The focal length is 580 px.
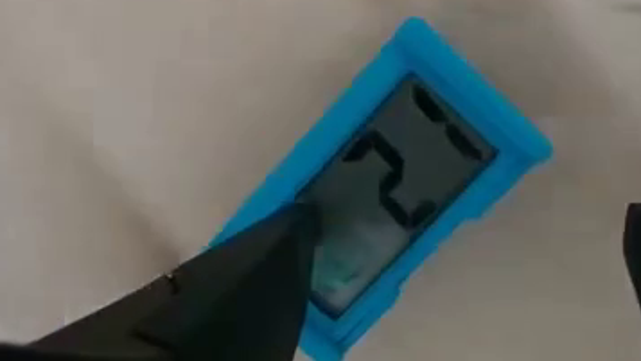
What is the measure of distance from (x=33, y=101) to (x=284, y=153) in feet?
0.159

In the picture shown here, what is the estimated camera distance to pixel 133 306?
7.2cm

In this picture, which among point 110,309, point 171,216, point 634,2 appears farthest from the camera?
point 171,216

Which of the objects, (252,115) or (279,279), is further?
(252,115)

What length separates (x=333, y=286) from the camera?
0.367ft

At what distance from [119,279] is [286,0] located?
2.56 inches

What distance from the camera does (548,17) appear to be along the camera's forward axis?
0.098 meters

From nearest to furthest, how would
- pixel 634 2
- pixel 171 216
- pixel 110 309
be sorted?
pixel 110 309 → pixel 634 2 → pixel 171 216

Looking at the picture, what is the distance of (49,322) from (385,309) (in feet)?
0.229

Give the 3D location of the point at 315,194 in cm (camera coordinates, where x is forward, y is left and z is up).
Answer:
(10.8, 0.1, -0.2)

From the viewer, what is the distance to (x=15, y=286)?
0.425 ft

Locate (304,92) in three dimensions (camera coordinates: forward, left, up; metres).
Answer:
(0.109, 0.003, 0.017)

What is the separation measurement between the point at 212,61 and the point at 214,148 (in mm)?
16

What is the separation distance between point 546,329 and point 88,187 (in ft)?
0.310

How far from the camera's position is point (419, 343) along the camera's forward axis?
0.392ft

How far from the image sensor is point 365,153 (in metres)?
0.104

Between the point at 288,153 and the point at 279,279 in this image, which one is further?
the point at 288,153

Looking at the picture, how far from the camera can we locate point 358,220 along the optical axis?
0.352ft

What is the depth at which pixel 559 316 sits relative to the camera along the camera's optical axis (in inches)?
4.45

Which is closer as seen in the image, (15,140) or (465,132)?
(465,132)

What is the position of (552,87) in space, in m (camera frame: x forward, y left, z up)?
(0.102, -0.043, 0.017)

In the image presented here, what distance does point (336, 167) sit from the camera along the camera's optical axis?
0.106 metres
